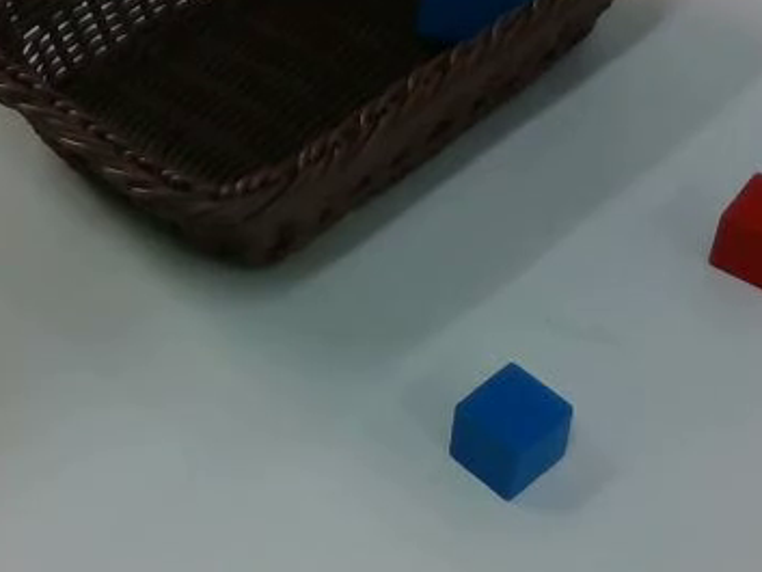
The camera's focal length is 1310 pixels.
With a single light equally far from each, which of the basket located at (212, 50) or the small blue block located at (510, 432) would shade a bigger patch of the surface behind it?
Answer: the basket
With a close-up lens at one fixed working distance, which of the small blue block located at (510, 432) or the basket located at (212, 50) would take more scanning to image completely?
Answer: the basket
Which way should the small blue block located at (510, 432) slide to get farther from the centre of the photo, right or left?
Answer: right
